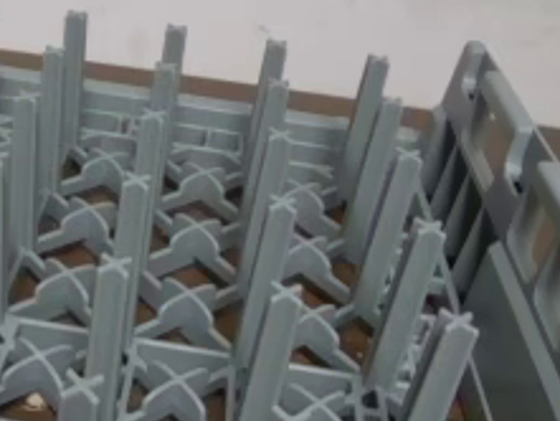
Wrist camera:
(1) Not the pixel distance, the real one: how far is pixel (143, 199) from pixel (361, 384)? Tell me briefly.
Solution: About 4.5 in.
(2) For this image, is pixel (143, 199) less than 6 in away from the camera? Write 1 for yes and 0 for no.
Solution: 0
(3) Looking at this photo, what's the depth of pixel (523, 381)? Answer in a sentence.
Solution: Pixel (523, 381) sits about 12.7 in away.
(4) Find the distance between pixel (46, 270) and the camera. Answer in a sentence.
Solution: I'd estimate 13.9 in.
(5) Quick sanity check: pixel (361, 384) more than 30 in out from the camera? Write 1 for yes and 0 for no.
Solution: 0
